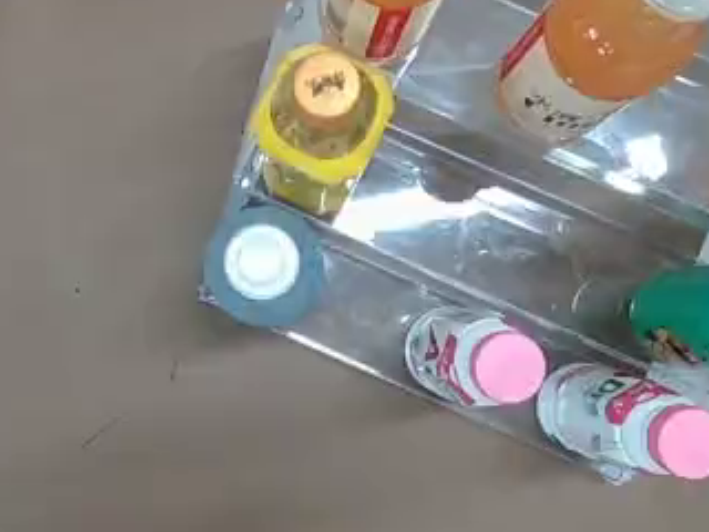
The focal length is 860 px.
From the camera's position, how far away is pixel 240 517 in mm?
662

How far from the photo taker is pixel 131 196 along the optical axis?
0.667 m

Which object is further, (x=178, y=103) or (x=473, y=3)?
(x=178, y=103)

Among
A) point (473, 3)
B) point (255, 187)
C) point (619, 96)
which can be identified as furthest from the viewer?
point (255, 187)

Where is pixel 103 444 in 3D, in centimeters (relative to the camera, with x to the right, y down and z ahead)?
(-19.9, 14.1, 65.6)

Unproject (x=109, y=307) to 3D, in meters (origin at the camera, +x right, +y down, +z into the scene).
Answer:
(-0.194, 0.032, 0.661)

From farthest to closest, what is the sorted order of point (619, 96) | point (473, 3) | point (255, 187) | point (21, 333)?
point (21, 333) → point (255, 187) → point (473, 3) → point (619, 96)

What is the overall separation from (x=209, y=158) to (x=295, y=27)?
22.3 centimetres

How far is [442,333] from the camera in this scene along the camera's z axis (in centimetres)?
56.1

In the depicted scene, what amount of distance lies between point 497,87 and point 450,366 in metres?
0.165

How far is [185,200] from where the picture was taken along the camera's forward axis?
670mm

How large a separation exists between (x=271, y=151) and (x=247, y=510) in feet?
1.145

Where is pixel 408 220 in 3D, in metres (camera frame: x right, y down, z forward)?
(0.036, -0.031, 0.598)

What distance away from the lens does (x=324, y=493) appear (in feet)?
2.192

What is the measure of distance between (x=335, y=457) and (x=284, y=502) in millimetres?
53

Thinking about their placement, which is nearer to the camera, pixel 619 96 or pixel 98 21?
pixel 619 96

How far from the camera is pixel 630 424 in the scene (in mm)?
519

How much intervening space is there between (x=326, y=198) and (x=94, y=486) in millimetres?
316

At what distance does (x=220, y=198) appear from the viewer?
672 millimetres

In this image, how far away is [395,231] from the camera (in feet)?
1.961

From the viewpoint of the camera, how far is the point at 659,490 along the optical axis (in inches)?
27.02

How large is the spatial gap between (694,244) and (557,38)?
0.251m
